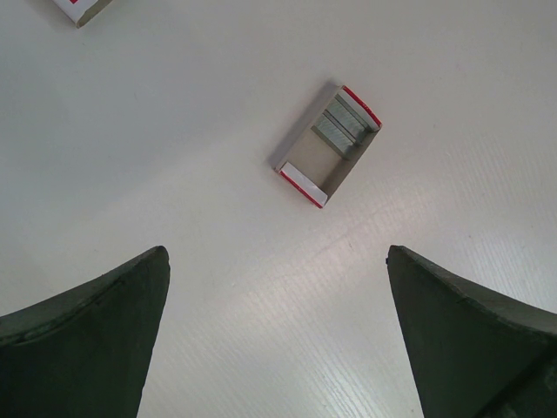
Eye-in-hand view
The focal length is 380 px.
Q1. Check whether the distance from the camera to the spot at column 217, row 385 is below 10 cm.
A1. No.

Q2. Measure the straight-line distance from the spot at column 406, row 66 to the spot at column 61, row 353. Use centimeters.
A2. About 25.0 cm.

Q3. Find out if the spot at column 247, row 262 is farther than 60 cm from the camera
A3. No.

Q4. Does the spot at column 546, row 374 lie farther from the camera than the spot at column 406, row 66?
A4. No.

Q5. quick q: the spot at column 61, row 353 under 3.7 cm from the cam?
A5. No.

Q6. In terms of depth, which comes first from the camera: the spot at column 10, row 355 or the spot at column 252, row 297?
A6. The spot at column 10, row 355.

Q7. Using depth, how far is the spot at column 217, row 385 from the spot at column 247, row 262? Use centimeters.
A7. About 8.5 cm.

